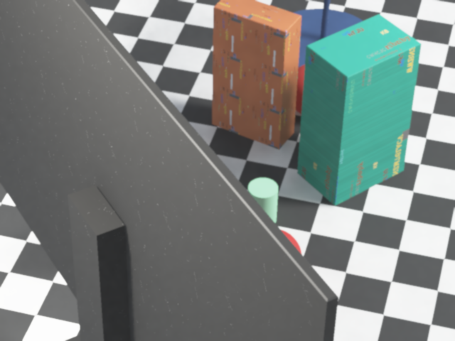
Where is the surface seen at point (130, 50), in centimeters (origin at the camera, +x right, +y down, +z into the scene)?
(-12.6, -15.6, 170.8)

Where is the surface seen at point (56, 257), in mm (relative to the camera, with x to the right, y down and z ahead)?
(-168, 86, 1292)

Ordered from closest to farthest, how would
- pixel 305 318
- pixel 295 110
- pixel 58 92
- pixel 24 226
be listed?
pixel 305 318 < pixel 58 92 < pixel 24 226 < pixel 295 110

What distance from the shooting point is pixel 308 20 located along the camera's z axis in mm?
1735

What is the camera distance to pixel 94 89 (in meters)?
1.020

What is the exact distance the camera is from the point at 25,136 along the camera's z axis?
4.088 feet

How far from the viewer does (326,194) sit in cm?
149.6

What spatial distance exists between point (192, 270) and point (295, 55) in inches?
23.22

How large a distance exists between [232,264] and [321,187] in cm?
62.6

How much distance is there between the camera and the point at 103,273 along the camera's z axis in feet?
3.549

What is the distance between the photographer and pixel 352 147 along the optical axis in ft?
4.750

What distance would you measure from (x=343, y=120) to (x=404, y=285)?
7.42 inches

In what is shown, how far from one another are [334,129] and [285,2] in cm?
41.4

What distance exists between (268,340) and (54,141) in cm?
37.4

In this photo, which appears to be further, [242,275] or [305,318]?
[242,275]

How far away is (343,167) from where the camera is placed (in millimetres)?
1458

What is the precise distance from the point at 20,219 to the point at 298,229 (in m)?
0.311

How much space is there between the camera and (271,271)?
82.8 cm

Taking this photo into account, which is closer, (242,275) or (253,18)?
(242,275)

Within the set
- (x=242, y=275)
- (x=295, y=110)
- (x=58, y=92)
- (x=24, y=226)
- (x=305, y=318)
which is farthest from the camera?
(x=295, y=110)

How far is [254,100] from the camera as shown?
1.536 metres

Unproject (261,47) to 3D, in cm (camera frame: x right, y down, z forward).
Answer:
(3.8, -13.8, 148.2)
